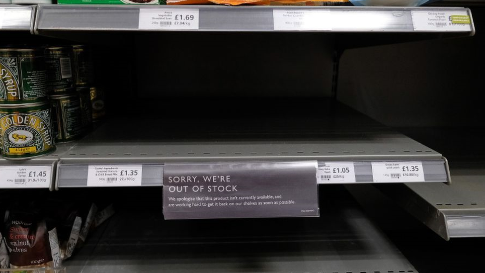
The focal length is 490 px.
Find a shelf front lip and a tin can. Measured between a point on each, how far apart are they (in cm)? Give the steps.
Shelf front lip: at (228, 14), depth ≈ 78.0 cm
Tin can: at (66, 117), depth ≈ 89.0 cm
Gap in the image plane ≈ 33.6 cm
Depth gap = 89.0 - 78.0 = 11.0 cm
Distance = √(gap in the image plane² + depth gap²) = √(33.6² + 11.0²) = 35.4 cm
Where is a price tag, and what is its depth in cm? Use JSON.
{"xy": [169, 19], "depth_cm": 77.2}
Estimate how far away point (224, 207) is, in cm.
83.5
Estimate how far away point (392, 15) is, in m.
0.80
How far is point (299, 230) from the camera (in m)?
1.09
